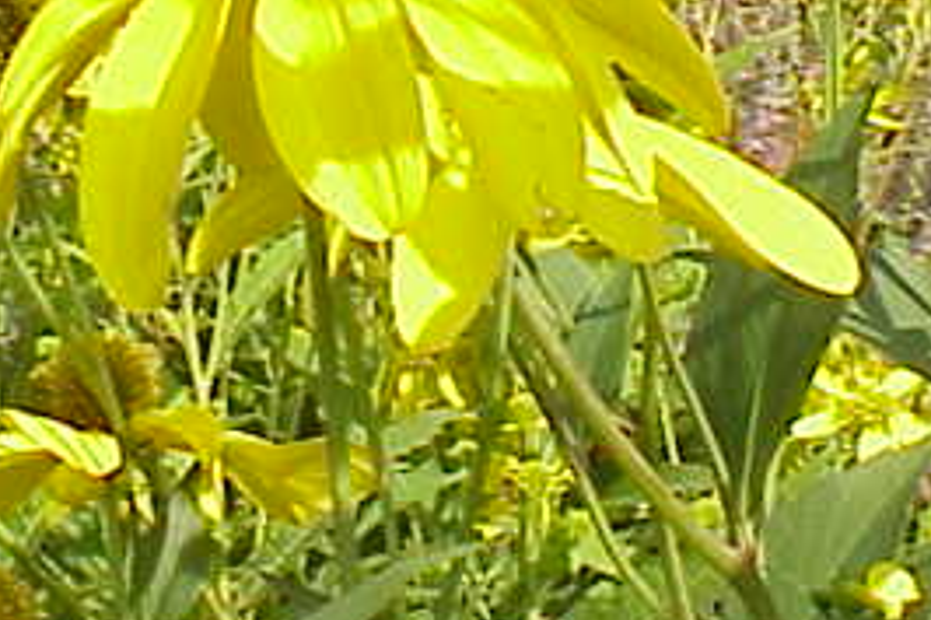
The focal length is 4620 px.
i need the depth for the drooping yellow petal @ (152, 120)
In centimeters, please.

46.6

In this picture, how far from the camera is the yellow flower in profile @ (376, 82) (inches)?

18.4

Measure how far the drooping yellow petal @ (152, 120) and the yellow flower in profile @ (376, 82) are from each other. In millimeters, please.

23

